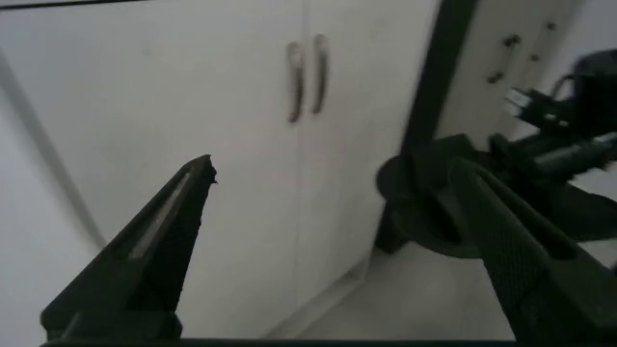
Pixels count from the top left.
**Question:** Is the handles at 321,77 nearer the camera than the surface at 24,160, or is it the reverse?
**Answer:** the surface at 24,160

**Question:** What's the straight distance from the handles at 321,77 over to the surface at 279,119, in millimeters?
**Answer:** 55 mm

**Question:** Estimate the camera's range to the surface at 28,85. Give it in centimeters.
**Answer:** 15.4 cm

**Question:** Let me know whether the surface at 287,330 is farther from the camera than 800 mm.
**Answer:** nope

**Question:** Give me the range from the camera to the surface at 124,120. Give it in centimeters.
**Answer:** 19.2 cm

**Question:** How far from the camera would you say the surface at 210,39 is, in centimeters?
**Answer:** 20.8 cm

